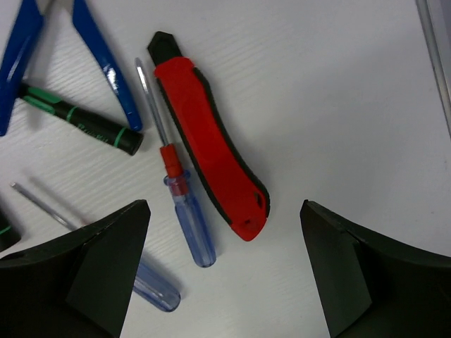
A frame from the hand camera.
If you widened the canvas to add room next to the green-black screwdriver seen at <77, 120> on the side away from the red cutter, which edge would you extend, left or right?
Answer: Left
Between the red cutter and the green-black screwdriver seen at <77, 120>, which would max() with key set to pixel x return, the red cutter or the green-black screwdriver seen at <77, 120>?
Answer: The red cutter
